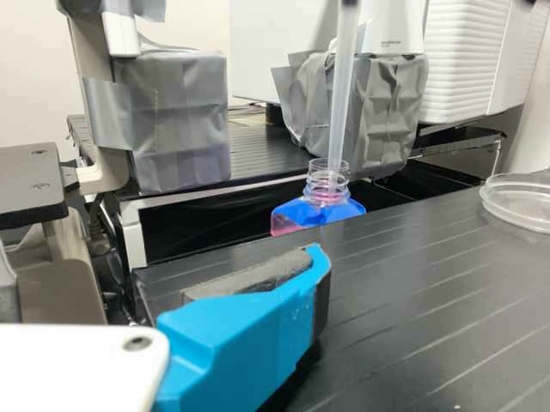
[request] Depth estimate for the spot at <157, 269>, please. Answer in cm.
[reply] About 22.4 centimeters from the camera.
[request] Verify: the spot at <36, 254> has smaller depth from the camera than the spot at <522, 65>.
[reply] yes
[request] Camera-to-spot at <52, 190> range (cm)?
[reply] I'd estimate 27.0 centimeters.
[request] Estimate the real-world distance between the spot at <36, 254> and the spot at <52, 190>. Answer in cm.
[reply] Roughly 6.6 centimeters.
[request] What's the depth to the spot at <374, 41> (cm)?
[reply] Depth: 41.0 centimeters.
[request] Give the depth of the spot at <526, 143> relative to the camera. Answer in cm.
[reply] It's roughly 65.7 centimeters from the lens.
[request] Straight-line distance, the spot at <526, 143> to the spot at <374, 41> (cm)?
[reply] About 41.6 centimeters.
